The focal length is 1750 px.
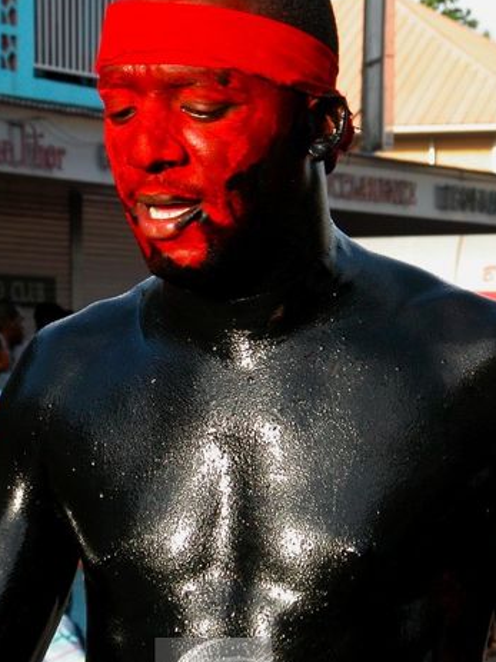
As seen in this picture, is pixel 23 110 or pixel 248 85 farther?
pixel 23 110

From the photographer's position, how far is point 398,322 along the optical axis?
1899mm

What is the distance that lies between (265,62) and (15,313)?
28.9 feet

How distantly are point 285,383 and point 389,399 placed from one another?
0.37ft

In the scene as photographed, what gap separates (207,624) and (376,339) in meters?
0.35

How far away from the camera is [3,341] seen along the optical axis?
931cm

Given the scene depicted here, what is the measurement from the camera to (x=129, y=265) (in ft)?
62.2

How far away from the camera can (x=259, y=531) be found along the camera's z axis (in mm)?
1805

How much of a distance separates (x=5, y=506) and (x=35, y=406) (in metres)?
0.12

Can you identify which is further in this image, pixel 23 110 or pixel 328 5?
pixel 23 110

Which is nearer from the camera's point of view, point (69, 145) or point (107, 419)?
point (107, 419)

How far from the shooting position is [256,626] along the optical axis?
177 centimetres

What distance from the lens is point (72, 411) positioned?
192 cm

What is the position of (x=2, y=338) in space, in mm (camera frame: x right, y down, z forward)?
(-1310, 38, 9320)

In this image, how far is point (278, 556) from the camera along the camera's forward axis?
178 centimetres

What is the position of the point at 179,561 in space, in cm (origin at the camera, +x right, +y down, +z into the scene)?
(-7, 24, 180)

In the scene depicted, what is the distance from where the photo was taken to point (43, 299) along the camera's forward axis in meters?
17.5

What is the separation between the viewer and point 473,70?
33495 millimetres

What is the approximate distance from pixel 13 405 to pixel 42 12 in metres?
14.1

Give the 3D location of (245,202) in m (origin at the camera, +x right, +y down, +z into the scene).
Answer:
(0.00, -0.13, 1.79)

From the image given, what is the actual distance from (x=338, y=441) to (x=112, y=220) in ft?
55.7
